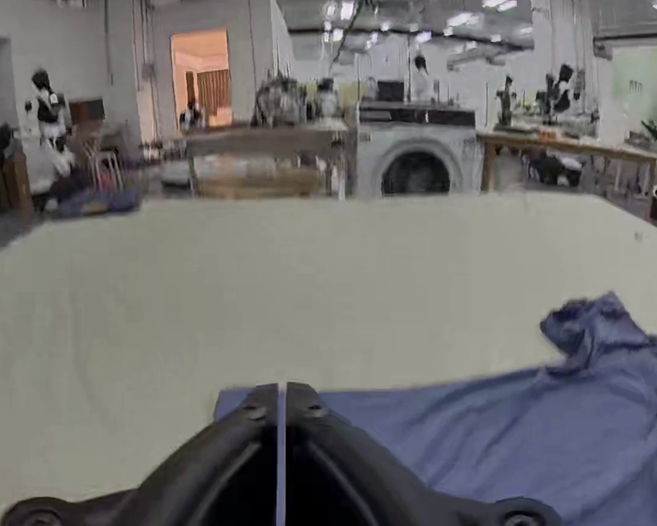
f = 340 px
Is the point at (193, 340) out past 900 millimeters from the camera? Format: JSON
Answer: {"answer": false}
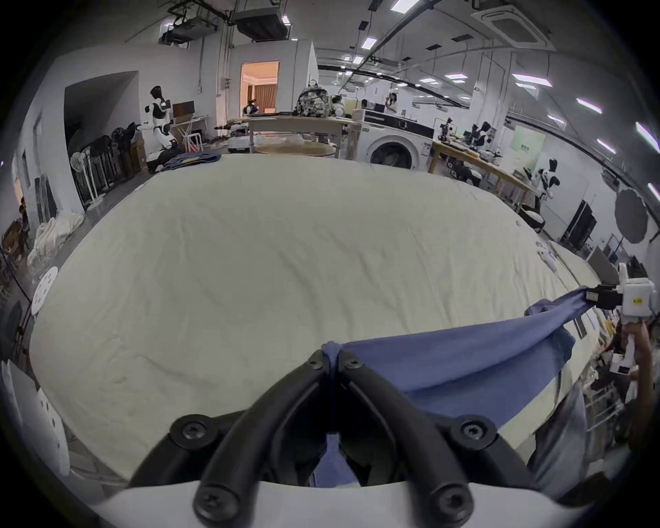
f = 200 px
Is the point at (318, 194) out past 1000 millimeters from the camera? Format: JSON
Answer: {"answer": false}
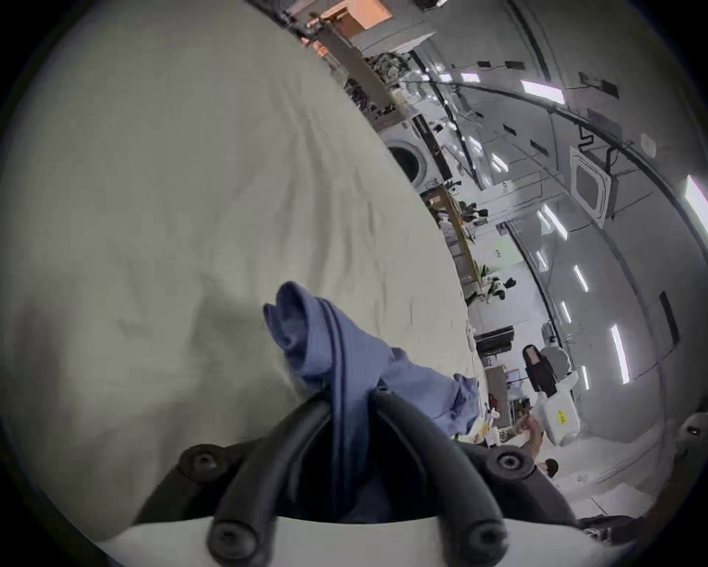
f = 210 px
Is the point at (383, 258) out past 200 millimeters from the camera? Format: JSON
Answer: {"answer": true}
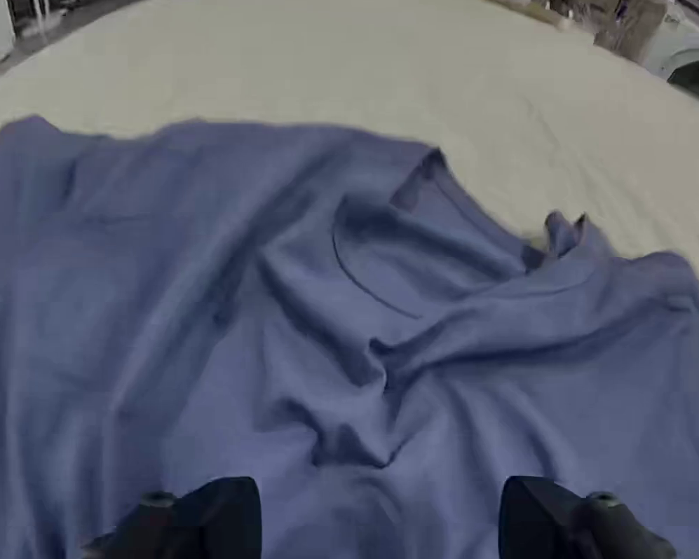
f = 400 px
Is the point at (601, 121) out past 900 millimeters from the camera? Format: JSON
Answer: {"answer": false}
